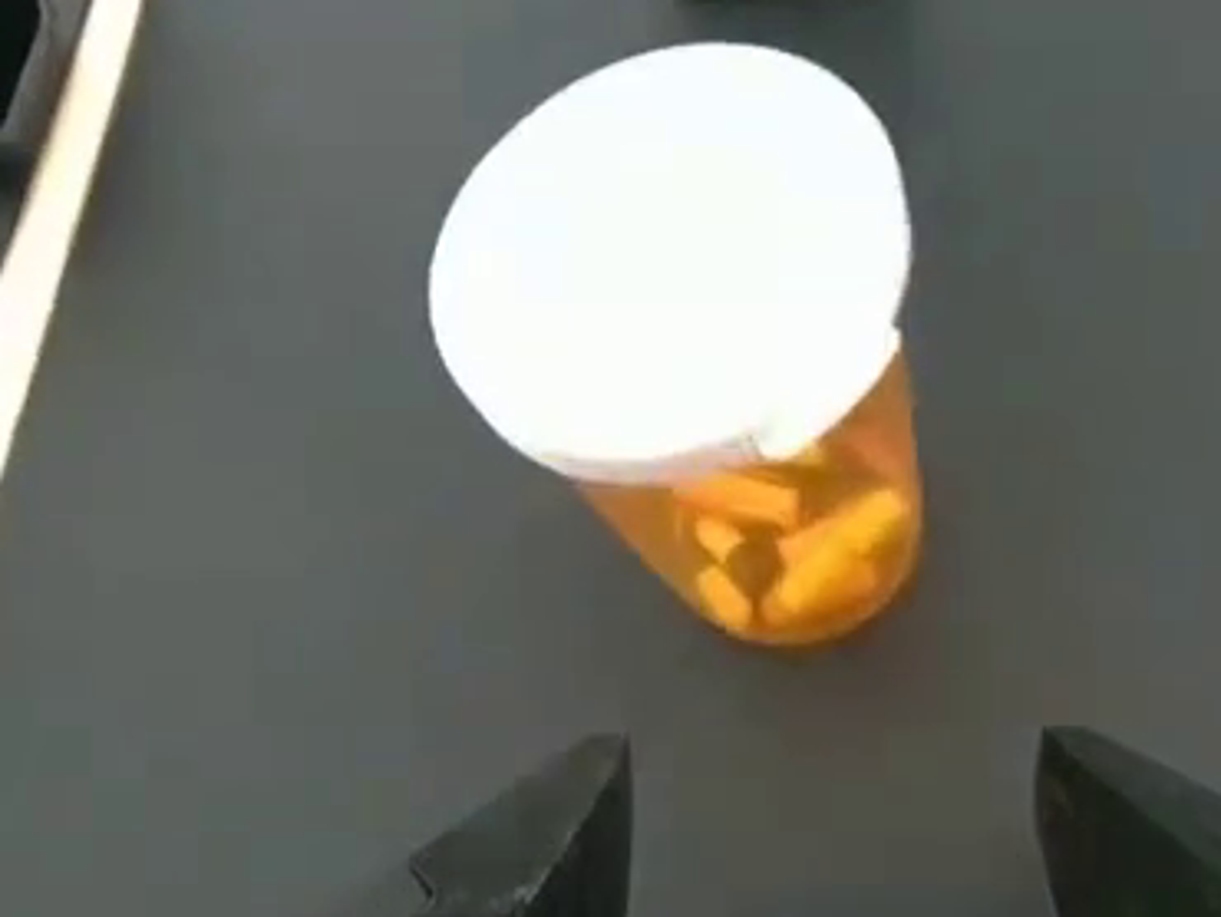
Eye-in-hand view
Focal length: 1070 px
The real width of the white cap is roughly 4.6 centimeters.
